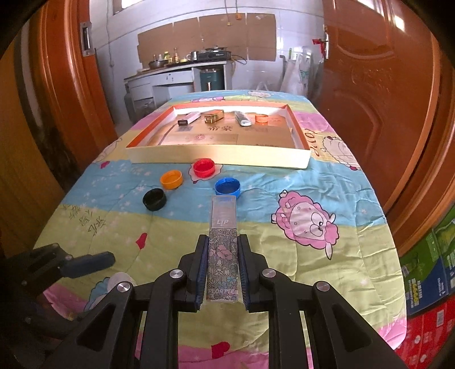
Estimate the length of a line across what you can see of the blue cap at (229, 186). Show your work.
True size ≈ 3.1 cm
Edge pixels: (215, 184), (240, 188)
Size in the image = √((240 - 215)² + (188 - 184)²) = 25 px
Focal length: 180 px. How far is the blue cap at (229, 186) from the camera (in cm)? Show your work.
Depth = focal length · true size / size in the image = 180 · 3.1 / 25 = 22.3 cm
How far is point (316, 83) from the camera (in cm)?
123.5
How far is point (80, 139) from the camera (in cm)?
27.4
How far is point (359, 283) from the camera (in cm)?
11.7
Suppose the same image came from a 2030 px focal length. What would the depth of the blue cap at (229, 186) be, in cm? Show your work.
Depth = focal length · true size / size in the image = 2030 · 3.1 / 25 = 251.7 cm
